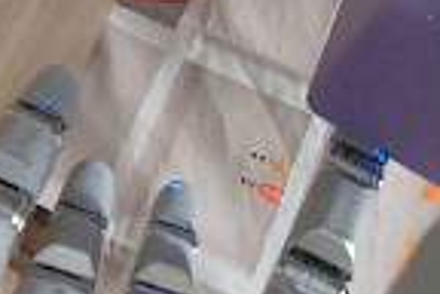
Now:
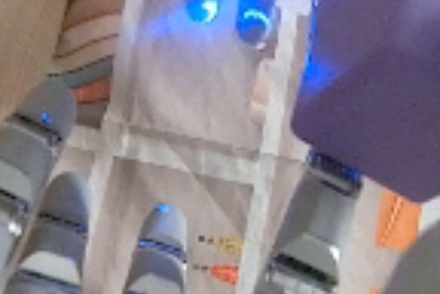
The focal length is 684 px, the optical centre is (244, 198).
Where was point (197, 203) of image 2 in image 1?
[254, 121]
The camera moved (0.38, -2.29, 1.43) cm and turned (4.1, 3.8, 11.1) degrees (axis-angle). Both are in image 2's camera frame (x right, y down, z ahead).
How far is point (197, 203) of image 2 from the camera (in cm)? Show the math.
Same point in image 1: (254, 121)
Lens distortion: small, but non-square pixels can throw off triangulation
Depth by eye ≈ 62.8 cm
